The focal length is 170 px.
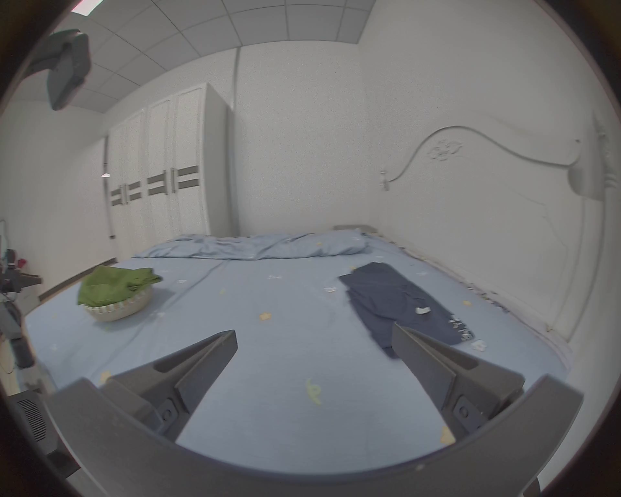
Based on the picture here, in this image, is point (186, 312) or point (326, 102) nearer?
point (186, 312)

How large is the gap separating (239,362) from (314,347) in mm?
154

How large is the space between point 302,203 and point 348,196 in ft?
1.738

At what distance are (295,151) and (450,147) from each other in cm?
152.2

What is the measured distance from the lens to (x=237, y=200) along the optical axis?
71.48 inches

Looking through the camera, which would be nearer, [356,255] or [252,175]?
[356,255]

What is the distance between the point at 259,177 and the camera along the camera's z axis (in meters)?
1.751

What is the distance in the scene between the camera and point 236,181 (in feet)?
5.747

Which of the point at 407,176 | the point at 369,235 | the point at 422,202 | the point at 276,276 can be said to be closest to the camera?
the point at 276,276

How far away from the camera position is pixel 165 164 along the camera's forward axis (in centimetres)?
119.6

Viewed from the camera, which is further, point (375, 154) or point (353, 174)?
point (353, 174)

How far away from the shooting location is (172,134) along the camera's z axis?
111.7cm

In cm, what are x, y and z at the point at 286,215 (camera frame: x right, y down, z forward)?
(-26.9, -38.7, 187.2)

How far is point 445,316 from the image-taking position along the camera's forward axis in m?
0.337

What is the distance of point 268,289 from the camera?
1.836 feet

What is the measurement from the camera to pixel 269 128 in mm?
1592

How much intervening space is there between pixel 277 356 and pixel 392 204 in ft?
3.967

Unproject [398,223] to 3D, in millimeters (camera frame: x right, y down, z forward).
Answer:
(616, -178, 1074)

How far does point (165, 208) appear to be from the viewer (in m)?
1.315

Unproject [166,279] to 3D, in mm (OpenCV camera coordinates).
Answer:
(-640, 134, 597)

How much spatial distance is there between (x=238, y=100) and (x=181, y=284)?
6.959 feet

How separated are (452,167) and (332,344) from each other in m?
0.824

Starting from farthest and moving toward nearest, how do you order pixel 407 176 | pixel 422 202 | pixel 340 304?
pixel 407 176
pixel 422 202
pixel 340 304
